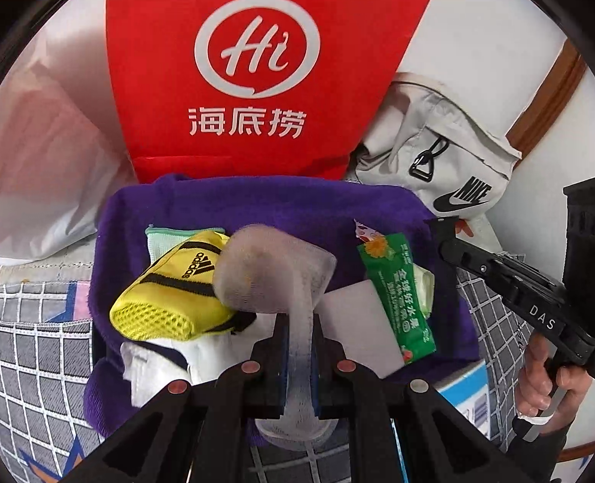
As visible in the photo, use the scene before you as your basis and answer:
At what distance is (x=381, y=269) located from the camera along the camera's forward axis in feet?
0.621

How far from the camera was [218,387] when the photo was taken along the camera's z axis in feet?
0.200

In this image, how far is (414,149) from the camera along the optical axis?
24.1cm

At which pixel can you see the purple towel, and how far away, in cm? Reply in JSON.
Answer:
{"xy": [262, 202], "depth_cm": 22.2}

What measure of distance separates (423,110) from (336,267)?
19.9 centimetres

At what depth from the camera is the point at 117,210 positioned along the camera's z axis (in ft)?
0.533

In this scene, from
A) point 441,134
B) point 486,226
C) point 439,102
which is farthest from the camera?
point 486,226

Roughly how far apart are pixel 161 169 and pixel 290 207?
135 mm

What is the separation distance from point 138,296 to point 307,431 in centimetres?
10.1

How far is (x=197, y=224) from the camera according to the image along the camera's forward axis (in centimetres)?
20.5

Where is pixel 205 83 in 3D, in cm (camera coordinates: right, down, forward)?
(-6.6, -11.7, 13.4)

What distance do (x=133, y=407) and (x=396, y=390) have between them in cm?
16.9

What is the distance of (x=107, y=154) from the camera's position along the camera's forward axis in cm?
16.1

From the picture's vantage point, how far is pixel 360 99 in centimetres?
17.0

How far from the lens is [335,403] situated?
0.196 feet

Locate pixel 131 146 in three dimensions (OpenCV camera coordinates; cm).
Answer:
(-15.0, -9.1, 16.4)

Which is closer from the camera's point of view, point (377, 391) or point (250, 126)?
point (377, 391)

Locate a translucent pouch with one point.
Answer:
(273, 271)

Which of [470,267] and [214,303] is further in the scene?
[470,267]
